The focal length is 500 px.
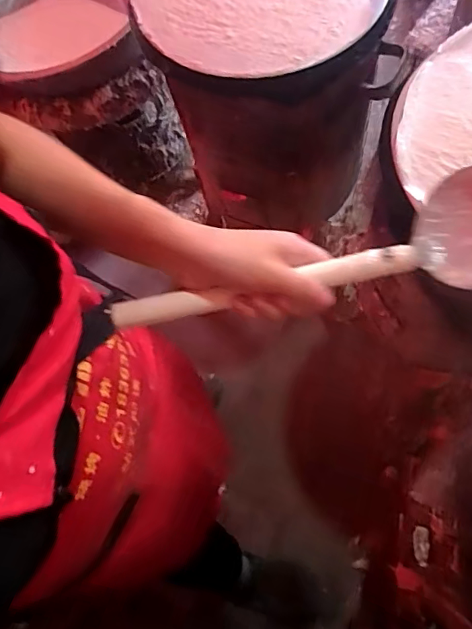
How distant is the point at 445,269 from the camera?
39.3 cm

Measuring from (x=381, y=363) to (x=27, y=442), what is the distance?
3.985ft

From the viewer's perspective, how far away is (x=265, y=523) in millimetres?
1263

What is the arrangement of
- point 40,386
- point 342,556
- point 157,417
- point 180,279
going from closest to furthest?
point 40,386, point 180,279, point 157,417, point 342,556

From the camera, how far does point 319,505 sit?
127.5cm

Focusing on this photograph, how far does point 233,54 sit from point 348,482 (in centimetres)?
104.2

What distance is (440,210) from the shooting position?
1.319 ft

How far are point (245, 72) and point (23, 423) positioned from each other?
52.8 centimetres

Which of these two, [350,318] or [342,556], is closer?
[342,556]

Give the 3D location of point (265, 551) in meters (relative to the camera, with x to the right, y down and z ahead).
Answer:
(0.072, 0.535, 1.240)

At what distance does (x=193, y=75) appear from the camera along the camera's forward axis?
26.19 inches

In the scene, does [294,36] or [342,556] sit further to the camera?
[342,556]

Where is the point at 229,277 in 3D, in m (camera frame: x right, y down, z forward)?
(-0.004, -0.028, 0.370)

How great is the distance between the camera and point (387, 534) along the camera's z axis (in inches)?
48.06

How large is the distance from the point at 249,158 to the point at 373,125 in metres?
0.840

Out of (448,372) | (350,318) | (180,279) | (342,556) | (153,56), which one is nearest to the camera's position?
(180,279)

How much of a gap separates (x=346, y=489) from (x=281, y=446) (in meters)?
0.188

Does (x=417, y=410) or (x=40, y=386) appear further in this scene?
(x=417, y=410)

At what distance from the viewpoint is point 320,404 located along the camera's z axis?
1397 millimetres

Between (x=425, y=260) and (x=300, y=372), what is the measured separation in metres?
1.048

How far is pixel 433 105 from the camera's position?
0.583 metres

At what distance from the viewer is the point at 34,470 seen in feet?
0.989

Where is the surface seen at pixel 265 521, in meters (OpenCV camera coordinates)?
(0.074, 0.480, 1.266)
